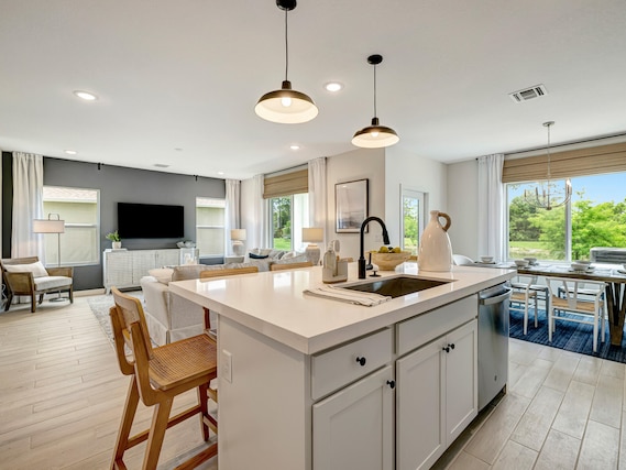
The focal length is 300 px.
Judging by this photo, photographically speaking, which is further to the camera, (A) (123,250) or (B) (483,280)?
(A) (123,250)

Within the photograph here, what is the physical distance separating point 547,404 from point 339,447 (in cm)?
197

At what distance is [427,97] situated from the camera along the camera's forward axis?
2.94 metres

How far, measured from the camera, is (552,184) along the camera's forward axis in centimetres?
461

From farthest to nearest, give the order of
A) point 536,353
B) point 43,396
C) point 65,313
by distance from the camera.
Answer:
point 65,313 > point 536,353 > point 43,396

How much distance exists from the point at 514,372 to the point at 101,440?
3.06 metres

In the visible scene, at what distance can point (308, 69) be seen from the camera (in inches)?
97.2

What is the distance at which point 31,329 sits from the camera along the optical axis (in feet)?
12.9

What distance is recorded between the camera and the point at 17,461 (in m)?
1.69

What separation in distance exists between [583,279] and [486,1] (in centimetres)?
298

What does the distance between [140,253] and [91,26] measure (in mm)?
5086

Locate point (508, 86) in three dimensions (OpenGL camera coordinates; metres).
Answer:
(1.77, 1.34, -2.67)

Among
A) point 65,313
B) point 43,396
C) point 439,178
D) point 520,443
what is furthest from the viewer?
point 439,178

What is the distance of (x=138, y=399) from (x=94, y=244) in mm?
5996

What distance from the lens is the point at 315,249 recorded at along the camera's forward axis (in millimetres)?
5409

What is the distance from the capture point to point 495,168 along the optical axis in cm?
502

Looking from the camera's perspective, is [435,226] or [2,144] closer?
[435,226]

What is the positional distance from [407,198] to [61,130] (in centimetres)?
508

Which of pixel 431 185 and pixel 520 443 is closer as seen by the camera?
pixel 520 443

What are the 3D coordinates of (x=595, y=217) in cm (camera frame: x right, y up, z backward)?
(415, 26, -429)

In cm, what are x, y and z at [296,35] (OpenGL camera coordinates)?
(-11, 133, -205)

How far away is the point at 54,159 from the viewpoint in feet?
19.0

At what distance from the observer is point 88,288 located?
616cm
